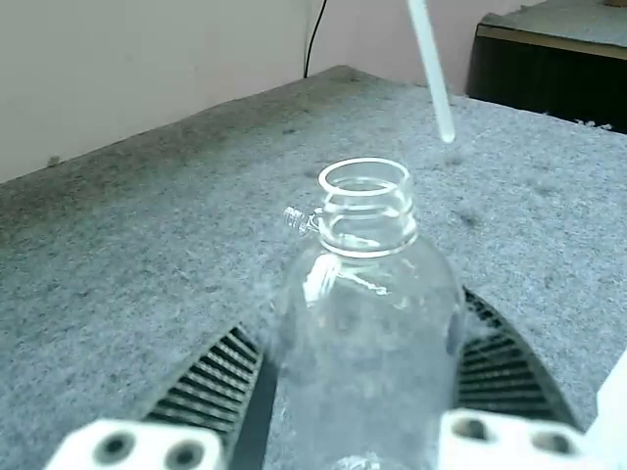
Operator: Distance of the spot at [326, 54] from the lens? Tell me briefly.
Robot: About 28.1 inches from the camera.
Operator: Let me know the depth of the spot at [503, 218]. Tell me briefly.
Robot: About 14.8 inches.
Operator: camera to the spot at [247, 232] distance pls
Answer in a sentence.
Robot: It's 14.2 inches away.
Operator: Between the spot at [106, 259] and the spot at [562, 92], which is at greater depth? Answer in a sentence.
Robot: The spot at [562, 92] is further.
